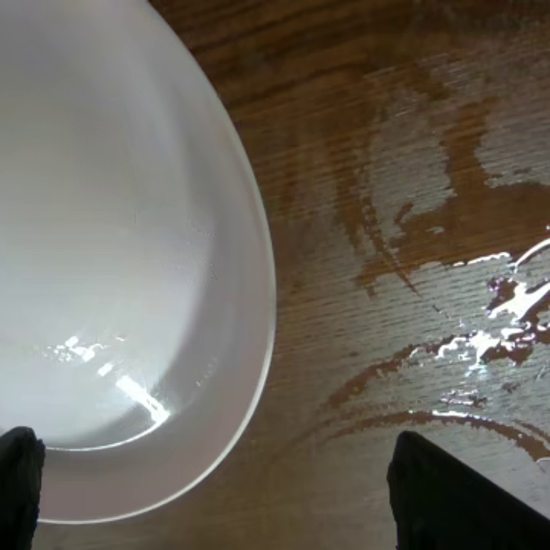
In 3D, how far are the fingertips from the plate at (0, 268)?

4.5 inches away.

